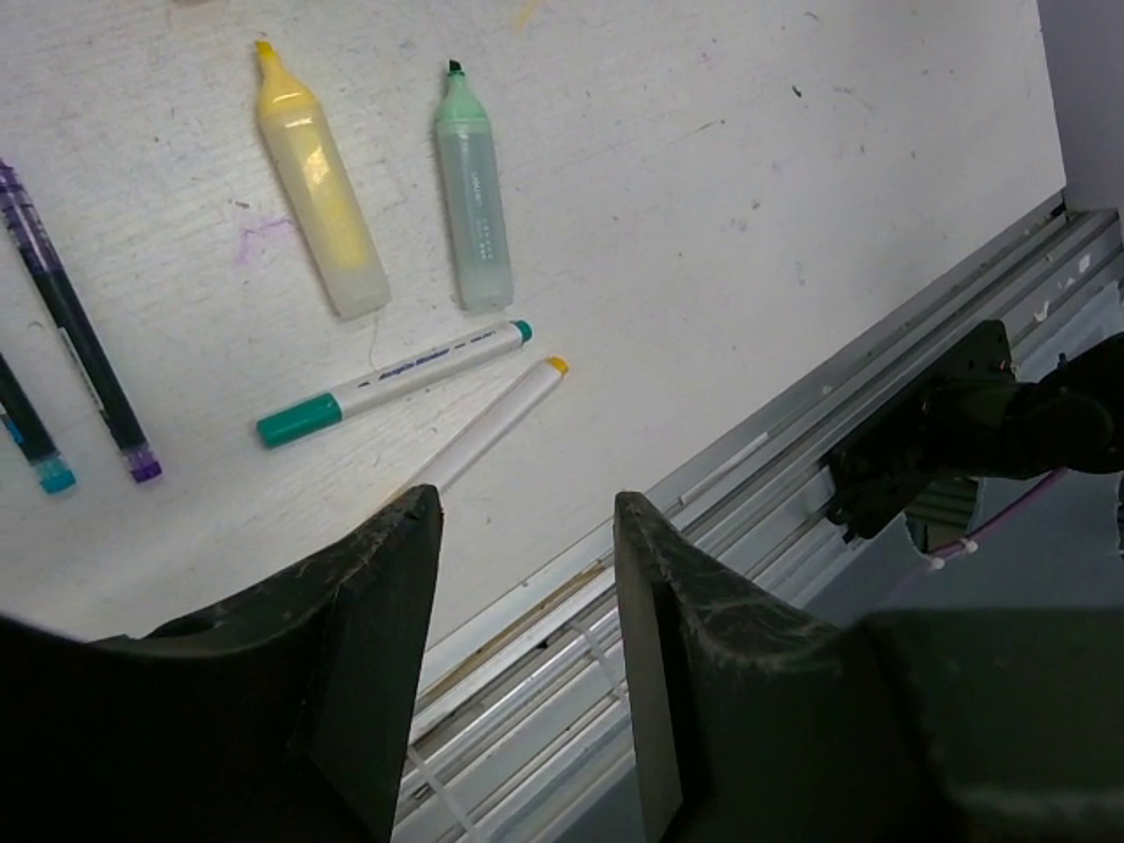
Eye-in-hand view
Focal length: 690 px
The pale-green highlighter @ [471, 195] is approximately 25 millimeters in width.
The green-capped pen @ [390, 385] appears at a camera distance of 282 millimeters.
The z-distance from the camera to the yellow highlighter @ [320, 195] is 258 millimeters.
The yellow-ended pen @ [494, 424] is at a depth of 310 millimeters.
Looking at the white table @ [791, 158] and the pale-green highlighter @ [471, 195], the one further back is the white table.
